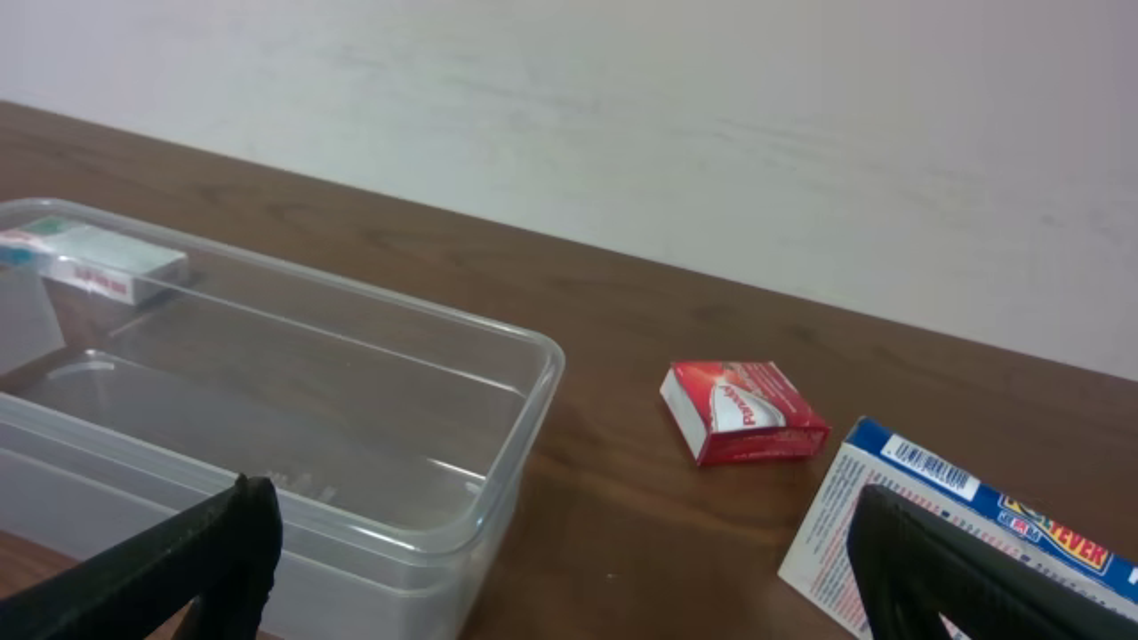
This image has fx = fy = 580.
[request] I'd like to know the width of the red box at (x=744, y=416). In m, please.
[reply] 0.090 meters
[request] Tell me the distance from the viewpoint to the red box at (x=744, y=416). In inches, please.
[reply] 13.8 inches
